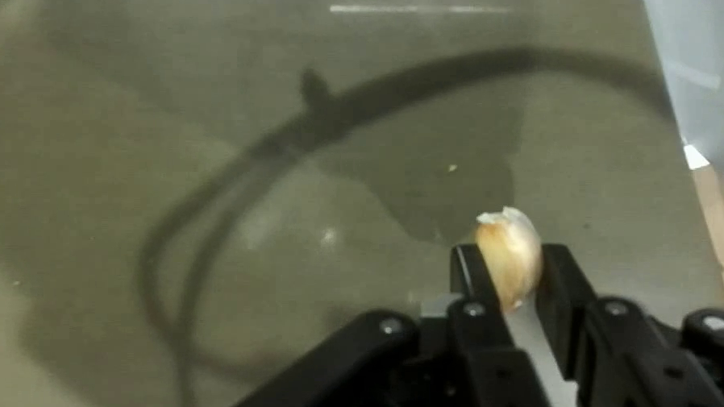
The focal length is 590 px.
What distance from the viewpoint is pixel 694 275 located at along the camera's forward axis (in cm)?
18.7

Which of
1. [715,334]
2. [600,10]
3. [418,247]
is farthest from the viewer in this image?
[418,247]

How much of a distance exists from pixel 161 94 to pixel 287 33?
0.043m

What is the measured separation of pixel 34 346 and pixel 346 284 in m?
0.109

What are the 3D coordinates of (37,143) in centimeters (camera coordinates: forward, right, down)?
(19.2, -10.0, -1.8)

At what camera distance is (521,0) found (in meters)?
0.171

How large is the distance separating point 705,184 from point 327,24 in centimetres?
113.1

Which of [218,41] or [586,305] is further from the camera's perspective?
[218,41]

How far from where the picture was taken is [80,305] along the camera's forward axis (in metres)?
0.204

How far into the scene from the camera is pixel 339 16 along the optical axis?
17.6cm

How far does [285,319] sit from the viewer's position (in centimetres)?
20.0

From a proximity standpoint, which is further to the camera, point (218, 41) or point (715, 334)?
point (218, 41)

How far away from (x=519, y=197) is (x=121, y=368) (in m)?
0.147

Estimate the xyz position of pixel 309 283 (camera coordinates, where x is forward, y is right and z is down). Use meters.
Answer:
(0.197, -0.017, 0.027)

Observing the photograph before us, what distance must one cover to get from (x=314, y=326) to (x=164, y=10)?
4.24 inches

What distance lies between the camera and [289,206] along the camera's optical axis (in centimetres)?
19.1

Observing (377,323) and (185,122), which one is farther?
(185,122)

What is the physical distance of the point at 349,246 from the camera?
7.59 inches

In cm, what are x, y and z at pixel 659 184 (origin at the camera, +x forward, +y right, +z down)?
(18.1, 9.4, -0.6)

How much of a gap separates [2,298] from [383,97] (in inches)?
5.63

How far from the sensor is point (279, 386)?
10.2 centimetres

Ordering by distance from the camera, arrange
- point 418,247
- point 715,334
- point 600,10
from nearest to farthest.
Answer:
point 715,334 < point 600,10 < point 418,247

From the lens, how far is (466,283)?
14.3 centimetres
